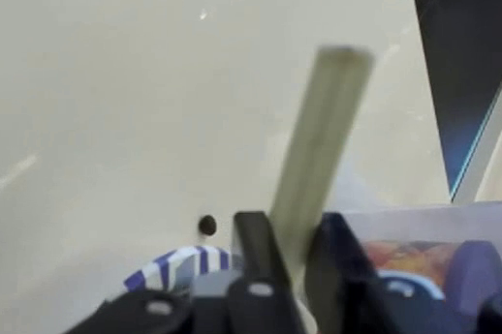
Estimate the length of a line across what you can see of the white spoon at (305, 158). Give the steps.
Actual span ≈ 1.2 cm
Opposite edges: (285, 152), (337, 169)
Apparent span = sqrt((337 - 285)^2 + (169 - 152)^2) = 55 px
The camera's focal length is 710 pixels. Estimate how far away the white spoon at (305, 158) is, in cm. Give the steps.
Distance from the camera = focal length * actual span / apparent span = 710 * 1.2 / 55 = 15.5 cm
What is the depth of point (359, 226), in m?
0.325
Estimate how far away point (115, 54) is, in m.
0.238
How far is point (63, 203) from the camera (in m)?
0.221
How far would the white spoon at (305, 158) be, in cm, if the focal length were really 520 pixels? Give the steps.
Distance from the camera = focal length * actual span / apparent span = 520 * 1.2 / 55 = 11.3 cm
